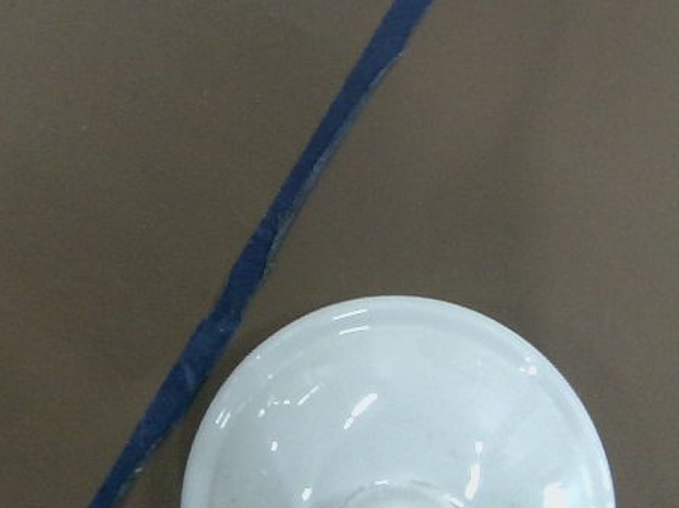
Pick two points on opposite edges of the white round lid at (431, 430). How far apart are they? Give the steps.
Physical size ≈ 10.2 cm
Endpoints: (199, 430), (595, 430)
Size in pixels = 595 - 199 = 396 px
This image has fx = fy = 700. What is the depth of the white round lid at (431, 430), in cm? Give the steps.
Depth = focal length · physical size / size in pixels = 700 · 10.2 / 396 = 18.0 cm
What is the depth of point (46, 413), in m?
0.190
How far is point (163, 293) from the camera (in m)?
0.192
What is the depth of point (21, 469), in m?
0.189
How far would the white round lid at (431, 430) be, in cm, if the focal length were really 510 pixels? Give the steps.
Depth = focal length · physical size / size in pixels = 510 · 10.2 / 396 = 13.1 cm
